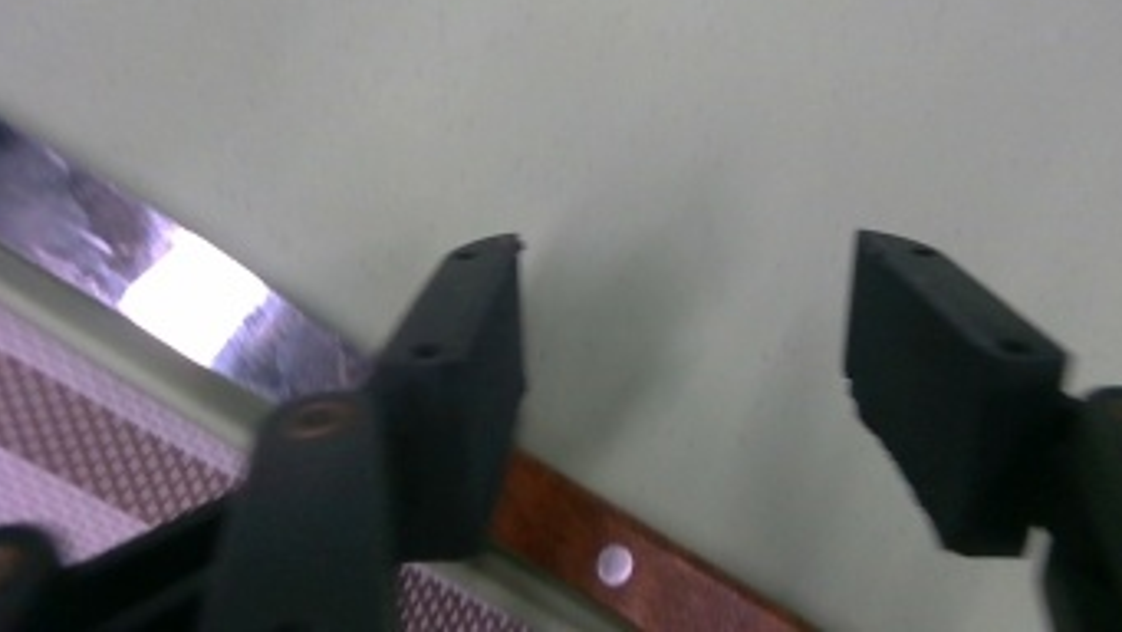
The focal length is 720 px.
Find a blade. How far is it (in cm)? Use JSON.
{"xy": [64, 218], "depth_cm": 11.7}
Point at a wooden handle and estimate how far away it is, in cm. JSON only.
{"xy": [561, 528], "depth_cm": 12.9}
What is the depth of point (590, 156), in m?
0.14
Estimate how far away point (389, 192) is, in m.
0.13
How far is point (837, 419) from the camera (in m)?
0.14
